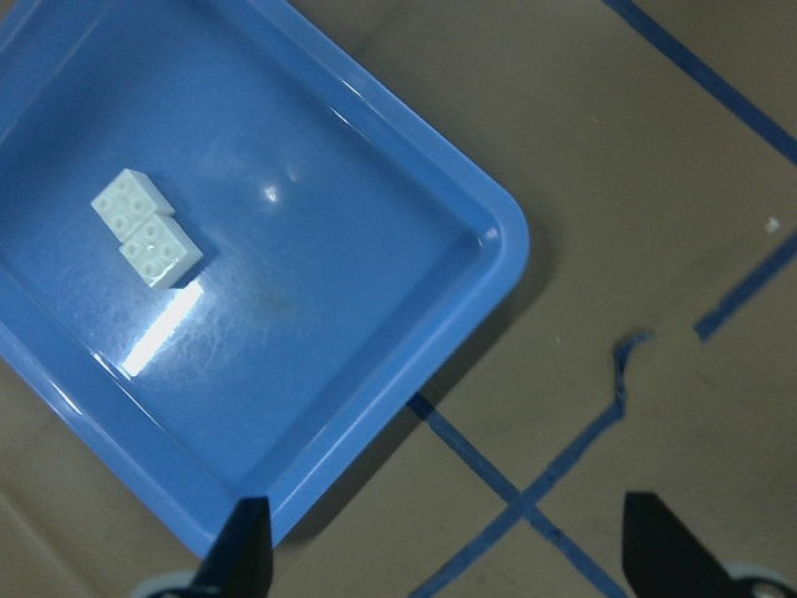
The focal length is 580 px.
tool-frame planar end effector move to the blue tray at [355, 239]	left 4 centimeters, up 7 centimeters
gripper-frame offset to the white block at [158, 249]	left 15 centimeters, up 7 centimeters, forward 19 centimeters
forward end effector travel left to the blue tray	19 centimeters
